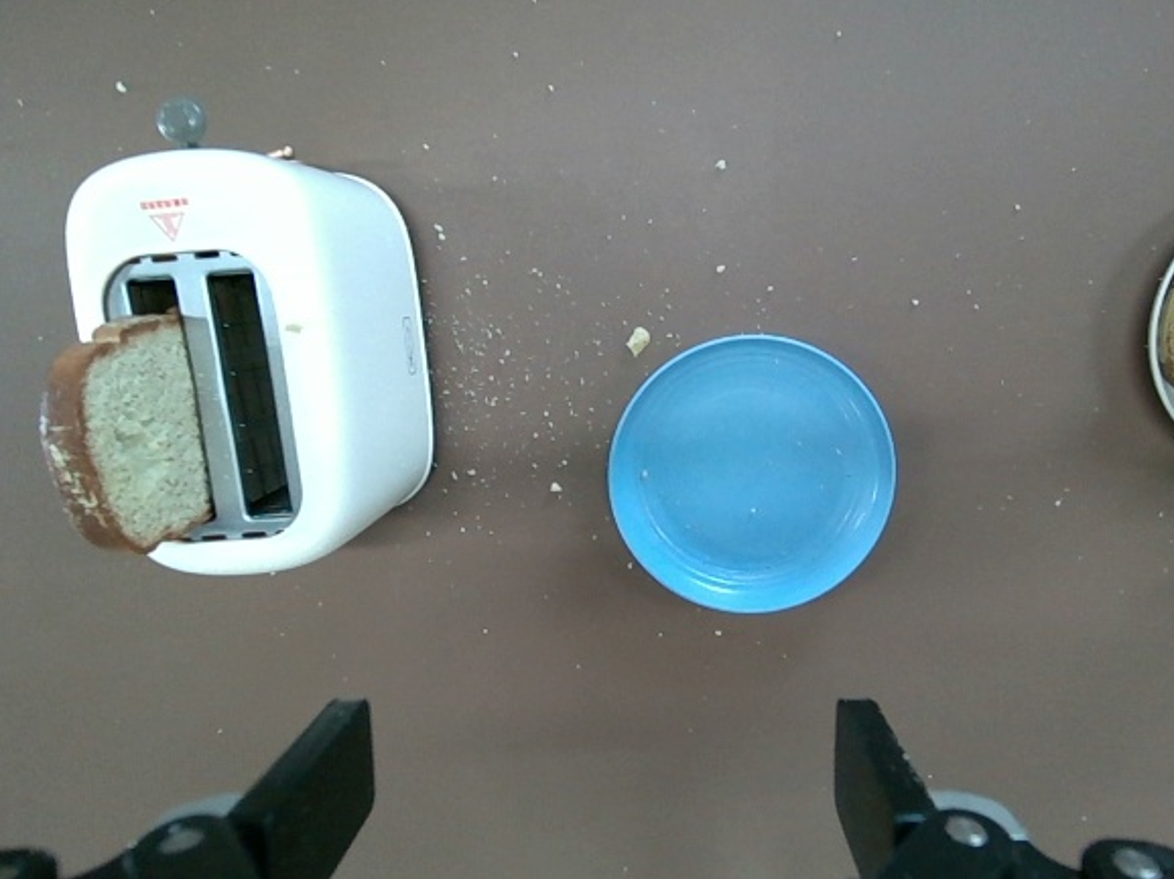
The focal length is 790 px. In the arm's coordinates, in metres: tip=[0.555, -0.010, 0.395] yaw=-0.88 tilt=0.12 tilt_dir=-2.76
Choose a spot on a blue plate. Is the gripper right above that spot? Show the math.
Blue plate: at (752, 455)
Spot straight below the gripper: (662, 396)
Error right in the picture ≈ 0.063 m
Error up in the picture ≈ -0.045 m
Picture right, in the arm's axes = (cos(yaw), sin(yaw)) = (cos(-0.88), sin(-0.88)) = (0.637, -0.771)
Picture up, in the arm's axes = (-sin(yaw), cos(yaw)) = (0.771, 0.637)
Move = error right * picture right + error up * picture up = 0.063 * (0.637, -0.771) + (-0.045) * (0.771, 0.637) = (0.005, -0.077) m
Target = tip + move = (0.555, -0.010) + (0.005, -0.077) = (0.560, -0.087) m
Length of the move = sqrt(0.005^2 + (-0.077)^2) = 0.077 m
Lined up (within 0.02 m)? 0.077 >= 0.02, so no
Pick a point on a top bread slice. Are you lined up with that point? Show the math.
Top bread slice: at (118, 409)
Spot straight below the gripper: (662, 396)
Error right in the picture ≈ -0.238 m
Error up in the picture ≈ 0.033 m
Picture right, in the arm's axes = (cos(yaw), sin(yaw)) = (cos(-0.88), sin(-0.88)) = (0.637, -0.771)
Picture up, in the arm's axes = (-sin(yaw), cos(yaw)) = (0.771, 0.637)
Move = error right * picture right + error up * picture up = -0.238 * (0.637, -0.771) + 0.033 * (0.771, 0.637) = (-0.126, 0.205) m
Target = tip + move = (0.555, -0.010) + (-0.126, 0.205) = (0.429, 0.195) m
Length of the move = sqrt((-0.126)^2 + 0.205^2) = 0.241 m
Lined up (within 0.02 m)? 0.241 >= 0.02, so no
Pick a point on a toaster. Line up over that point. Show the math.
Toaster: at (281, 258)
Spot straight below the gripper: (662, 396)
Error right in the picture ≈ -0.182 m
Error up in the picture ≈ 0.097 m
Picture right, in the arm's axes = (cos(yaw), sin(yaw)) = (cos(-0.88), sin(-0.88)) = (0.637, -0.771)
Picture up, in the arm's axes = (-sin(yaw), cos(yaw)) = (0.771, 0.637)
Move = error right * picture right + error up * picture up = -0.182 * (0.637, -0.771) + 0.097 * (0.771, 0.637) = (-0.041, 0.202) m
Target = tip + move = (0.555, -0.010) + (-0.041, 0.202) = (0.514, 0.192) m
Length of the move = sqrt((-0.041)^2 + 0.202^2) = 0.206 m
Lined up already (within 0.02 m)? 0.206 >= 0.02, so no
